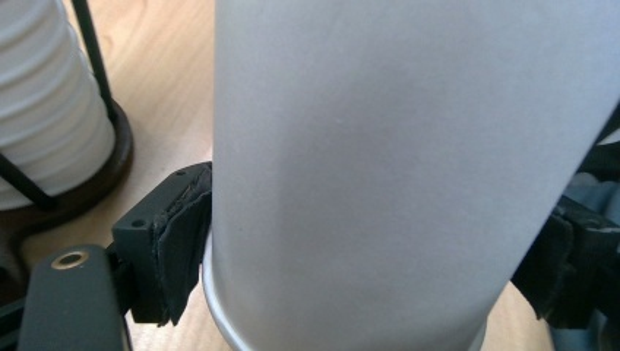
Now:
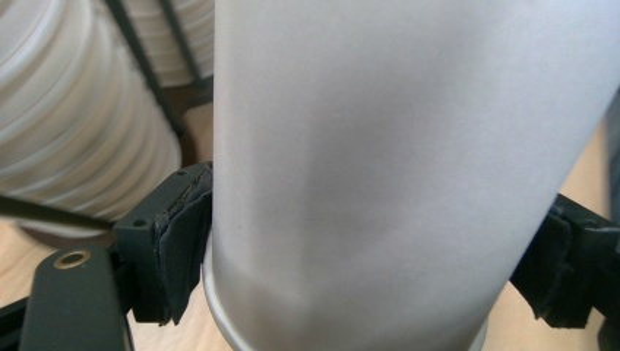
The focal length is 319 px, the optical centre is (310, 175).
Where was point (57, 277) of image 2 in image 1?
on the gripper
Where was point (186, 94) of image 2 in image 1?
[21, 218]
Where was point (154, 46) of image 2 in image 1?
out of view
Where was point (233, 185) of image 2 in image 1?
moved
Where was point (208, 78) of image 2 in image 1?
[58, 195]
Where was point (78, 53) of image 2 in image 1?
out of view
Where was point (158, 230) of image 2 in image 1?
on the gripper
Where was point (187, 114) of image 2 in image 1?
[25, 244]
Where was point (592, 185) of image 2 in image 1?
hidden
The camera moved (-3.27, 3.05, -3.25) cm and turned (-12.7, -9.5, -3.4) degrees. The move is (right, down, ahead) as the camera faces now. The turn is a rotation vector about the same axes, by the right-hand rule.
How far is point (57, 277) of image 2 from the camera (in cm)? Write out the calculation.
Match in image 1: it moves with the camera, so can't triangulate
Depth by eye ~ 5.6 cm
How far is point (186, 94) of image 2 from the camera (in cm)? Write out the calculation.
Match in image 1: (21, 218)
Lens distortion: small
Corrected for the turn = (21, 218) rotated by (12.7, 9.5, 3.4) degrees = (105, 132)
Parallax in x = 105 - 186 = -81 px
Pixels from centre = 105 - 310 = -205 px
Depth = (focal length * move right - pixels from centre * move ahead) / parallax = (319 * (-3.27) - (-205) * (-3.25)) / (-81) = (-1043.13 - 666.25) / (-81) = -1709.38 / (-81) = 21.1 cm
